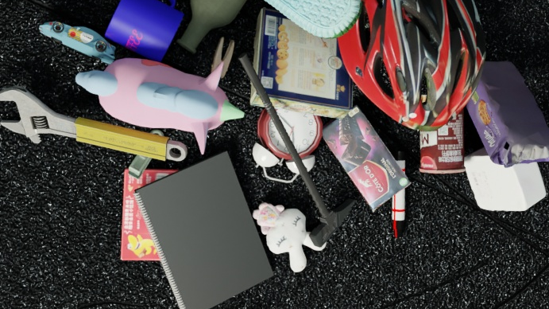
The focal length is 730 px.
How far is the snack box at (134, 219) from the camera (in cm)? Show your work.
Opposite edges: (149, 169), (146, 261)
Physical size ≈ 13.5 cm
Size in pixels = √((149 − 146)² + (261 − 169)²) = 92 px
Depth = focal length × physical size / size in pixels = 730 × 13.5 / 92 = 107.1 cm
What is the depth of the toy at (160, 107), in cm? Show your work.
Opposite edges: (75, 76), (243, 116)
Physical size ≈ 23.3 cm
Size in pixels = √((243 − 75)² + (116 − 76)²) = 173 px
Depth = focal length × physical size / size in pixels = 730 × 23.3 / 173 = 98.3 cm
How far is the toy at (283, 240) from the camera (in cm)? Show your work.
Opposite edges: (262, 202), (301, 272)
Physical size ≈ 12.1 cm
Size in pixels = √((301 − 262)² + (272 − 202)²) = 80 px
Depth = focal length × physical size / size in pixels = 730 × 12.1 / 80 = 110.4 cm
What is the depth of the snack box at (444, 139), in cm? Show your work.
Opposite edges: (461, 111), (461, 172)
Physical size ≈ 9.5 cm
Size in pixels = 172 − 111 = 61 px
Depth = focal length × physical size / size in pixels = 730 × 9.5 / 61 = 113.7 cm
